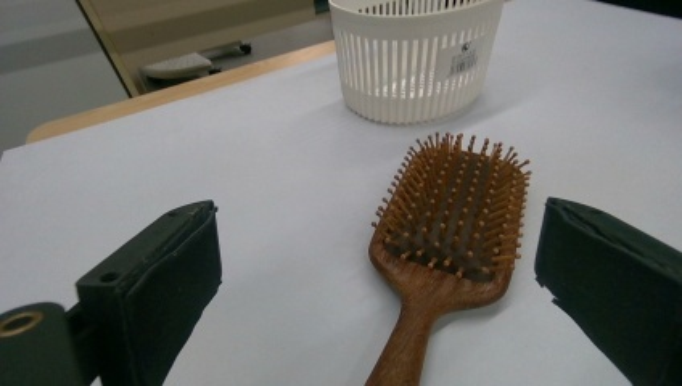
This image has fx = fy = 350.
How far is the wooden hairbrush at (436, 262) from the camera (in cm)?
19.3
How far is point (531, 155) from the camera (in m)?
0.29
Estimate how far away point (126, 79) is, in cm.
125.9
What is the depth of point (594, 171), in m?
0.27
